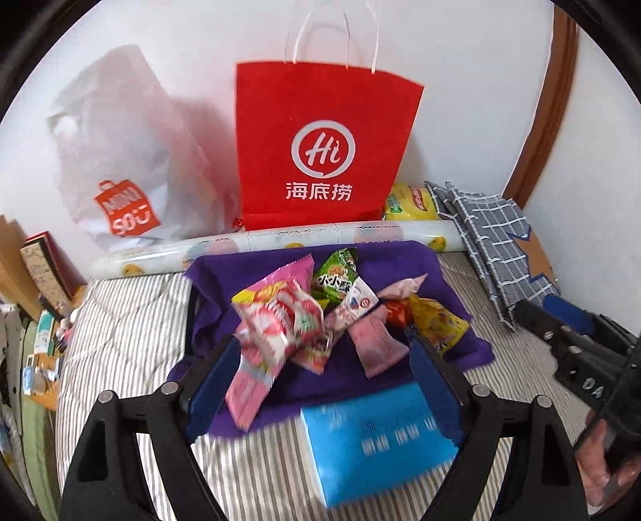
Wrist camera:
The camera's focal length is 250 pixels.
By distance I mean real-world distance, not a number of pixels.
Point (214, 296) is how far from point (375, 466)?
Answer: About 25.0cm
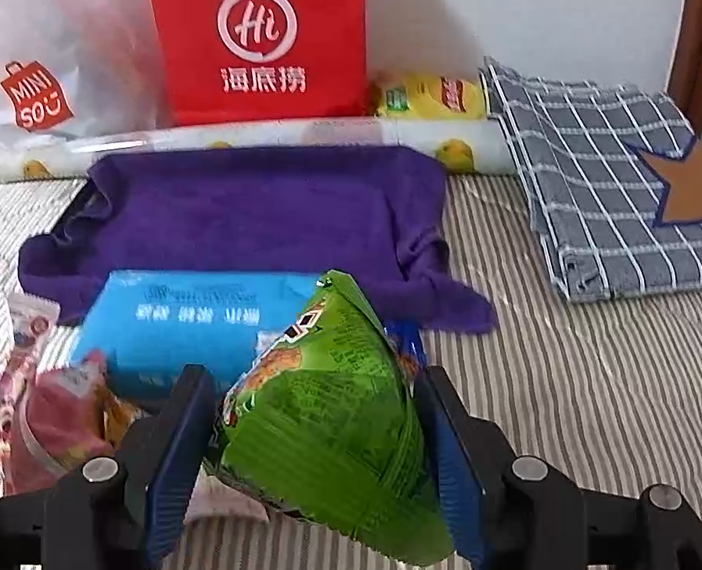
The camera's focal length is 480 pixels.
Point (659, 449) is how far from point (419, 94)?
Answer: About 45.4cm
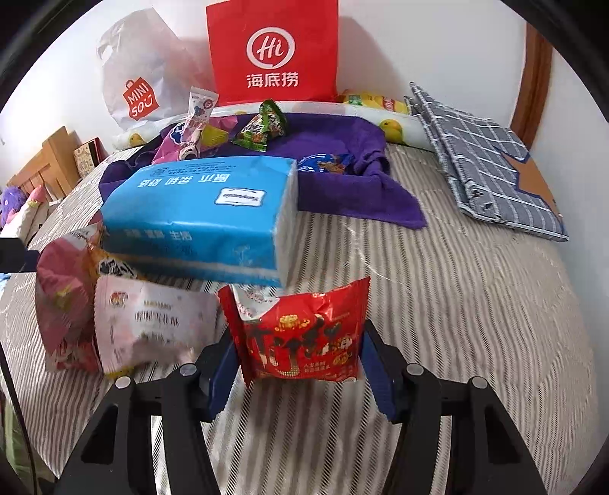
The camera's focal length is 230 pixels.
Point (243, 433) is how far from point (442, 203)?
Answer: About 28.0cm
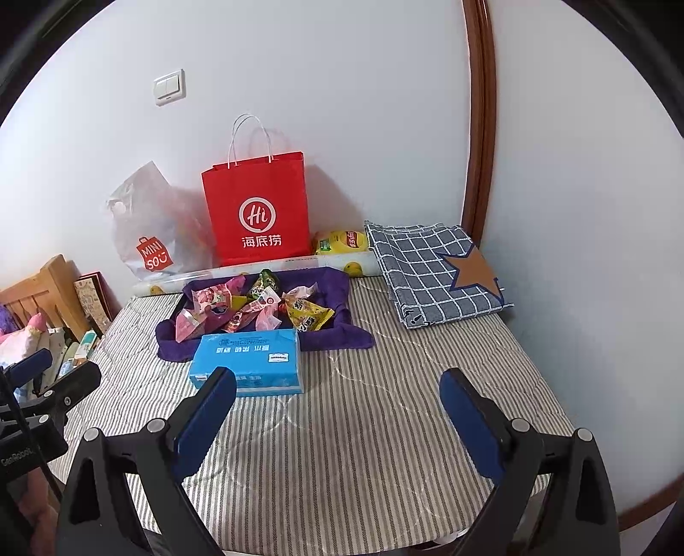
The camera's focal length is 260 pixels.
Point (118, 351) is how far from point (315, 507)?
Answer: About 48.9cm
